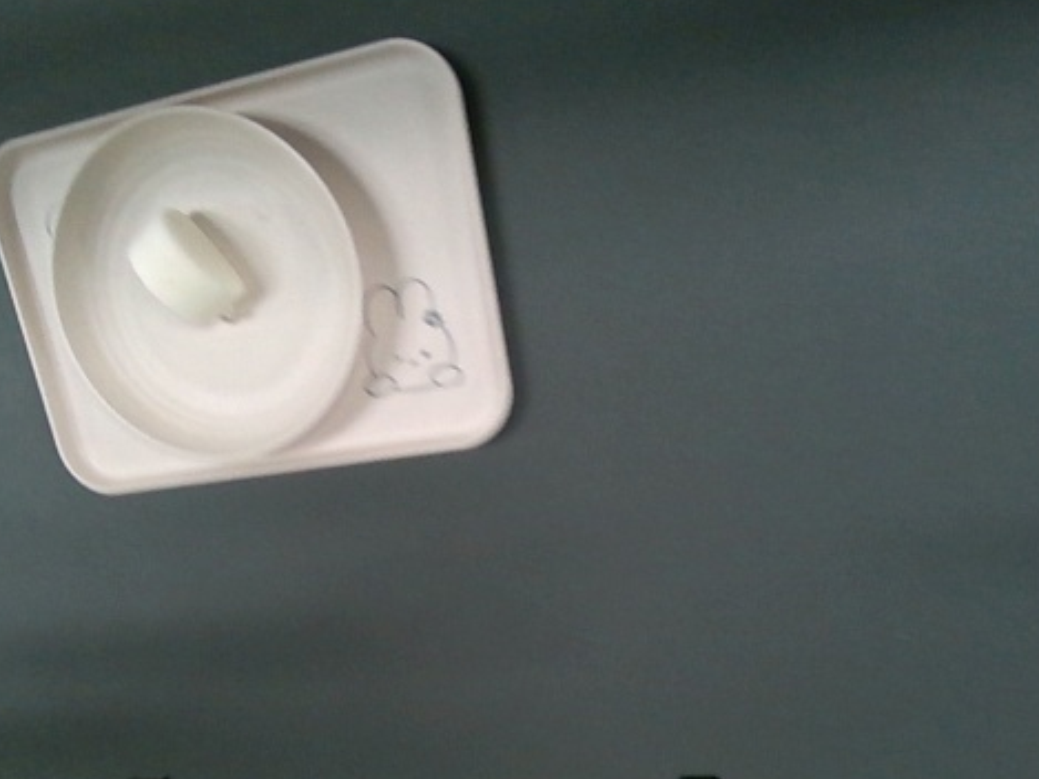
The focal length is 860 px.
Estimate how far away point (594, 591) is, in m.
0.512
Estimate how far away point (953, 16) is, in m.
0.392
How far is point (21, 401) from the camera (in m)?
0.563
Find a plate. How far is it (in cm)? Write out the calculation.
Location: (242, 386)
Opposite edges: (208, 109), (208, 450)
Span in the image = 450 − 109 = 341 px
True span ≈ 19.5 cm
Depth = focal length × true span / span in the image = 860 × 19.5 / 341 = 49.2 cm
